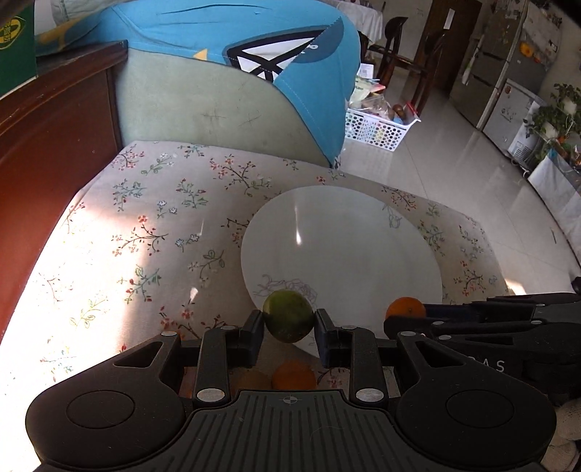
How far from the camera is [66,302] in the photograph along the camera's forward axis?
17.3cm

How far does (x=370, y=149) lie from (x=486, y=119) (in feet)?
7.025

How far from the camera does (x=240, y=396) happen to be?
0.060 meters

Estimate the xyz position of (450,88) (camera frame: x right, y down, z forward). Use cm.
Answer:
(234.2, -238.9, 297.5)

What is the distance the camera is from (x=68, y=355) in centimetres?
14.7

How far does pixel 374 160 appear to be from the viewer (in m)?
1.080

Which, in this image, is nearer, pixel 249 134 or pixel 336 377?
pixel 336 377

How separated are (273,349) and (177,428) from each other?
150 millimetres

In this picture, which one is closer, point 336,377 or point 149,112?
point 336,377

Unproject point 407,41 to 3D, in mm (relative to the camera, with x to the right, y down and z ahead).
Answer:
(1638, -2942, 2721)

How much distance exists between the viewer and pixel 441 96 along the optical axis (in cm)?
277.4

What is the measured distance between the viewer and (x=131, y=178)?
273 millimetres

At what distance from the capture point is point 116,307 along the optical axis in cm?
18.4

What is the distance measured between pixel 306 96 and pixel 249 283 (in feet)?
0.695

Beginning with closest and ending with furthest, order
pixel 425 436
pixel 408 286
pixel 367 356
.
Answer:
pixel 425 436 → pixel 367 356 → pixel 408 286

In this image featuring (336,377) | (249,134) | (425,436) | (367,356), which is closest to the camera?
(425,436)

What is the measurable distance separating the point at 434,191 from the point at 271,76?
41.08 inches

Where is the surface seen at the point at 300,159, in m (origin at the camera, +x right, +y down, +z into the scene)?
(0.011, -0.117, 0.336)

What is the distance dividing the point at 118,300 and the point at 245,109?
0.247m

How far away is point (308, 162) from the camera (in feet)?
1.110

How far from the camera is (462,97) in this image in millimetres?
2416

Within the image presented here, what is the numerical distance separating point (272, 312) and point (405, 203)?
0.271 meters

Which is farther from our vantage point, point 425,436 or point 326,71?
point 326,71
